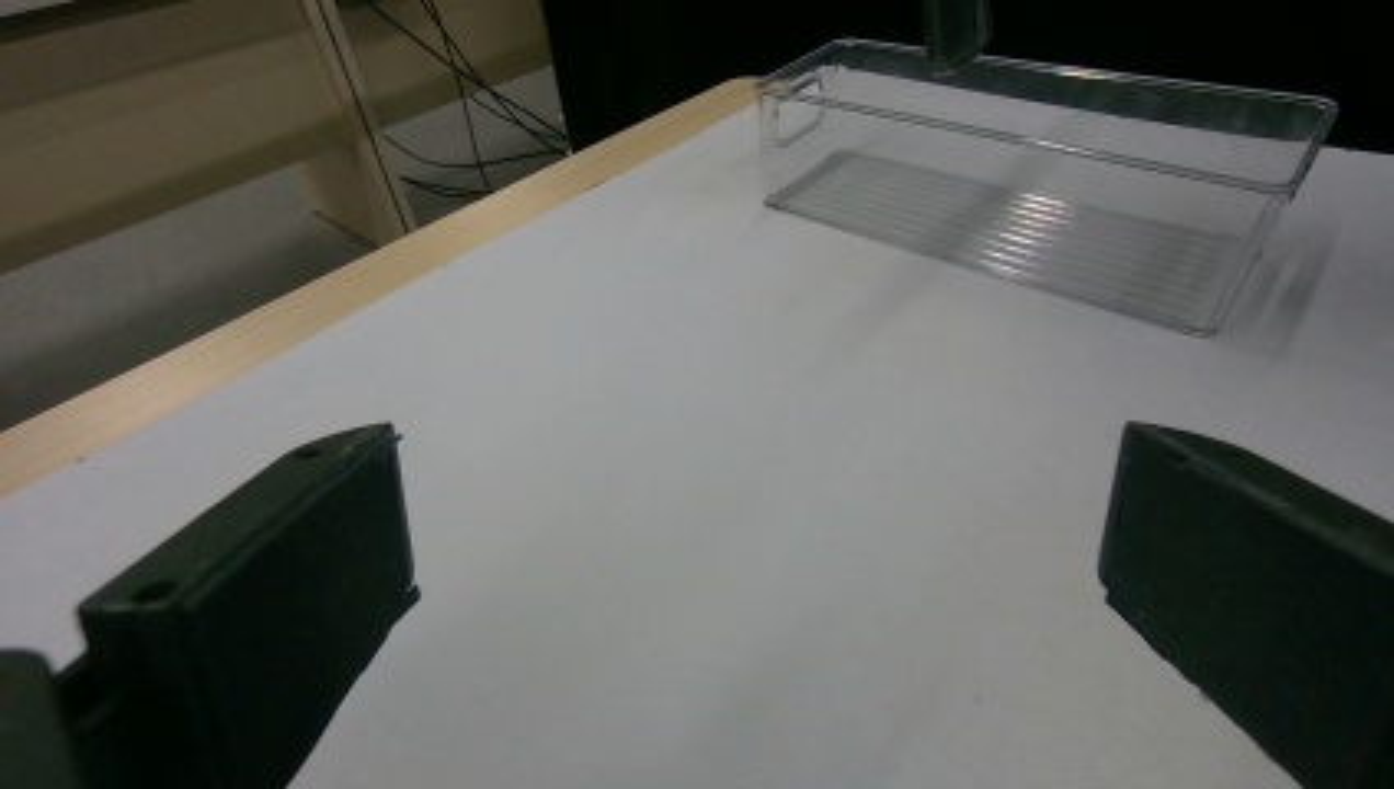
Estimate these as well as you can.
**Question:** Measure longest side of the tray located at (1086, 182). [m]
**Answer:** 0.255 m

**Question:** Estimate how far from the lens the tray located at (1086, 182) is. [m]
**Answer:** 0.326 m

